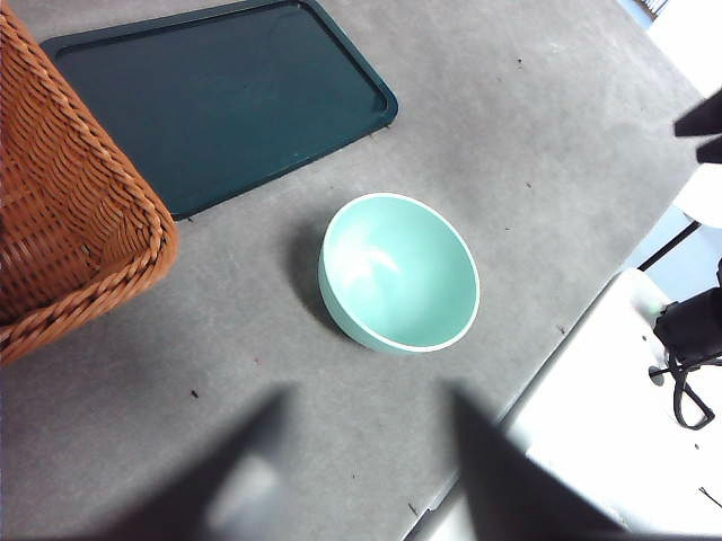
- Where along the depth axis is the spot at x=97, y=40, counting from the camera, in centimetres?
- The camera is 38.6cm from the spot at x=97, y=40.
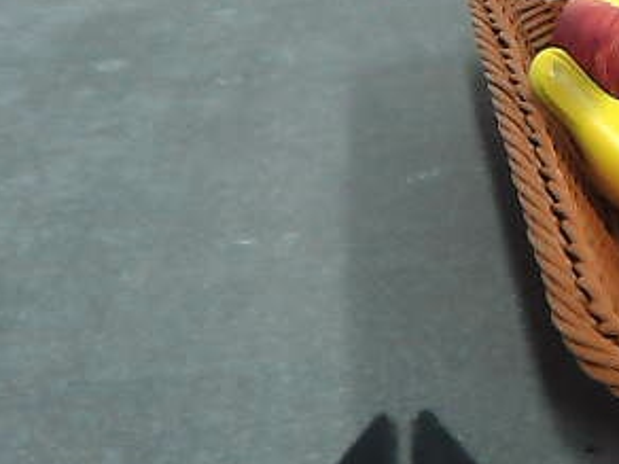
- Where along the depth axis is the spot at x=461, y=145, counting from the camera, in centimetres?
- The camera is 42.4cm from the spot at x=461, y=145.
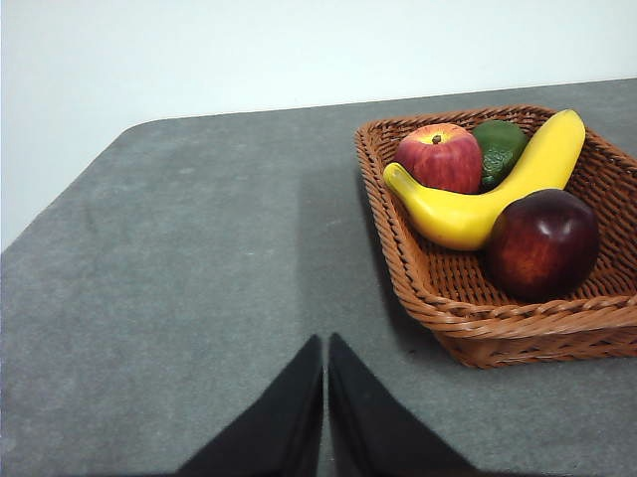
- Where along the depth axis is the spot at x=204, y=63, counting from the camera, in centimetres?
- The camera is 66.7cm from the spot at x=204, y=63.
